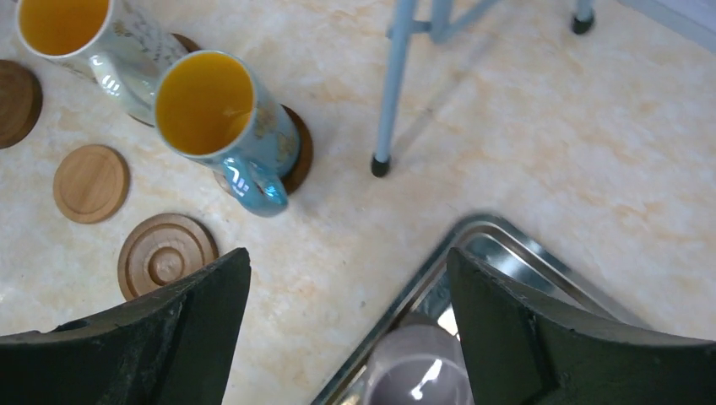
Find the distance between the spot at pixel (x=214, y=228) and the camera. Answer in inches. Number only.
Answer:
15.2
Let me know the depth of the spot at pixel (x=195, y=247). Answer in inches. Number only.
Answer:
14.9
How far off is the spot at pixel (x=55, y=138) from whoever took this picture in inches? Number only.
Answer:
16.7
In this image, is the spot at pixel (x=39, y=143) over 10 in away from the camera?
Answer:
Yes.
Estimate, in the real 3D scene, the distance from the spot at pixel (x=221, y=245) to the spot at pixel (x=39, y=143). Answer in inches. Number only.
Answer:
10.4
What's the camera depth reading for the spot at pixel (x=547, y=353) in inches? Number only.
Answer:
2.9
what depth is the spot at pixel (x=221, y=245) at
Answer in inches. Number only.
Answer:
15.0
Is distance camera to the spot at pixel (x=480, y=119) smaller than 20 in?
Answer:
Yes.
